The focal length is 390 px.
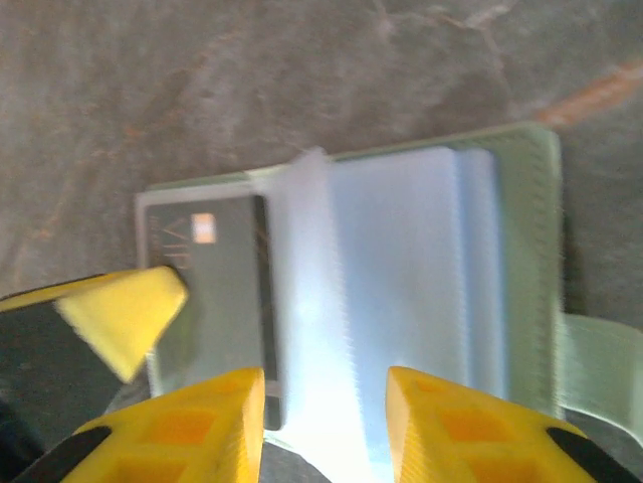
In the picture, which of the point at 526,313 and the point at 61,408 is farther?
the point at 61,408

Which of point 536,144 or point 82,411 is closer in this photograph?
point 536,144

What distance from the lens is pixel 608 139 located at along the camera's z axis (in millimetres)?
79

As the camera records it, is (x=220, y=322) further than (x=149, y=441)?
Yes

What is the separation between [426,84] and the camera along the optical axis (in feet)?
0.336

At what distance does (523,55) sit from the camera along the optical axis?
88 millimetres

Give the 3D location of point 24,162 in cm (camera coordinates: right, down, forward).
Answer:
(-24.3, -6.1, 31.4)

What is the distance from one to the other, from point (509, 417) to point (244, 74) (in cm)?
13.5

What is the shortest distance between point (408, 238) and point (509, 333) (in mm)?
32

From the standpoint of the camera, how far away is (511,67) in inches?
3.52

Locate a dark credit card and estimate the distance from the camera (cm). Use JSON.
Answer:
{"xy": [216, 292], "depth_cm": 14.8}

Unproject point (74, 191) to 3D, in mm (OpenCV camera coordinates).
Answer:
(-164, -30, 254)

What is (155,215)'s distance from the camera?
0.160 meters

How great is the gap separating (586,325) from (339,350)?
6.4cm

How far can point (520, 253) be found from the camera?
0.287ft

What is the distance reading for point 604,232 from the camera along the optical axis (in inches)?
3.19

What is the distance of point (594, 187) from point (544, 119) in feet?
0.060

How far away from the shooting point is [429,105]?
0.336ft
